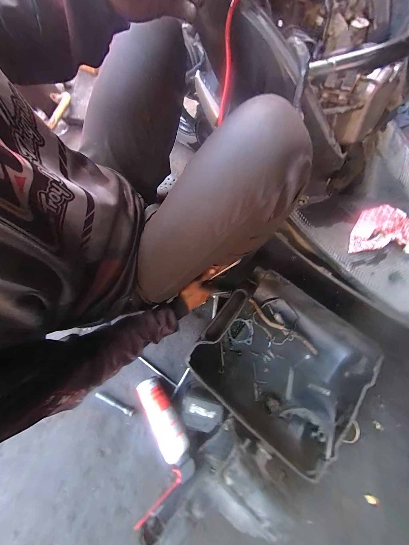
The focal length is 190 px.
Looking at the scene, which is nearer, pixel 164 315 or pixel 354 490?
pixel 164 315

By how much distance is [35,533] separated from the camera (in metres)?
0.509

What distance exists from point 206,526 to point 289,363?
1.911ft

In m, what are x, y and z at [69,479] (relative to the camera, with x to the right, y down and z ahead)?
(-0.383, 0.587, 0.540)

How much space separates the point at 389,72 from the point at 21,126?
54.6cm

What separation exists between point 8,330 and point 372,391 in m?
0.853

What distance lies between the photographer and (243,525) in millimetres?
414

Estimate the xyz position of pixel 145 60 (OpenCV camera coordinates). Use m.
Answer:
(-0.102, -0.368, 0.331)

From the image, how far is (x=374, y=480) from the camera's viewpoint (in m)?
0.532

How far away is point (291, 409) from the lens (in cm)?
54.6

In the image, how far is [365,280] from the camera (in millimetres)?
412

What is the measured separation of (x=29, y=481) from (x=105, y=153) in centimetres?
90.9

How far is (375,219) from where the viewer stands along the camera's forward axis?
0.413 meters

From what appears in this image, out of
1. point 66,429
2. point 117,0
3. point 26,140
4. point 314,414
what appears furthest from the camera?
point 66,429

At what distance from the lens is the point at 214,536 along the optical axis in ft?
1.922

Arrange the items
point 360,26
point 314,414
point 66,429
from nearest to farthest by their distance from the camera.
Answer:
point 360,26 < point 314,414 < point 66,429

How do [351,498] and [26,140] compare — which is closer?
[26,140]

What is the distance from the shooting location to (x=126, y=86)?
362 millimetres

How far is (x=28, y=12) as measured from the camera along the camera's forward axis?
231mm

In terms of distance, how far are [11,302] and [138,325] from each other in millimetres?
240

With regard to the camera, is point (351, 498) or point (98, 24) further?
point (351, 498)

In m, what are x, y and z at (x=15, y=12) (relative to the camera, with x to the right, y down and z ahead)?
(-0.227, -0.313, 0.229)

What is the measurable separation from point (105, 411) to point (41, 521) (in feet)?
0.936
